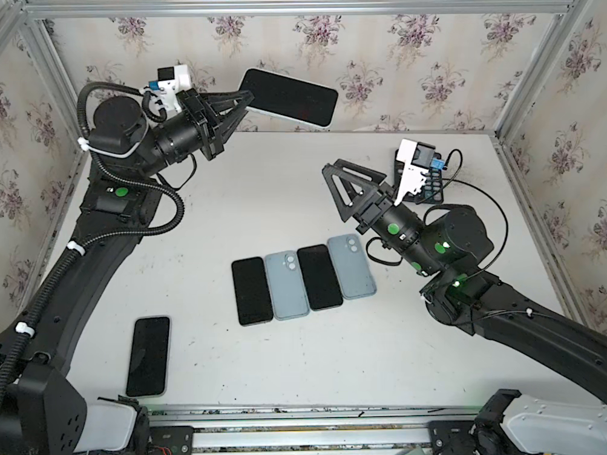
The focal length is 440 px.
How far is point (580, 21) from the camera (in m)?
1.00
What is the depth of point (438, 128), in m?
1.29
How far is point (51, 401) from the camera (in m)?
0.40
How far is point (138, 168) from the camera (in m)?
0.55
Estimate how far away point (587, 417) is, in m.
0.53
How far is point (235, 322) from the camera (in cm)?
88.9
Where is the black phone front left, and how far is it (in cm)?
(147, 376), 80.7 cm
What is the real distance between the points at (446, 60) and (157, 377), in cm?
99.4
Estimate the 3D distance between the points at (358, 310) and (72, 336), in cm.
60.4
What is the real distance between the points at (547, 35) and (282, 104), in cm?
78.8
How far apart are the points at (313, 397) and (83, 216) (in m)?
0.54
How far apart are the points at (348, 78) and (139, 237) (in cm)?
79.2
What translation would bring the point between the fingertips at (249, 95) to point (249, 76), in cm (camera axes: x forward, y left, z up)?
2.1, 0.3, 3.3
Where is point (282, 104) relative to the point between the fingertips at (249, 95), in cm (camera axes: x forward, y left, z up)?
-0.4, -4.9, -1.4
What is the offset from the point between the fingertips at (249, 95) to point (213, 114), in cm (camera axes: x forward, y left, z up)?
-4.2, 4.6, -3.3
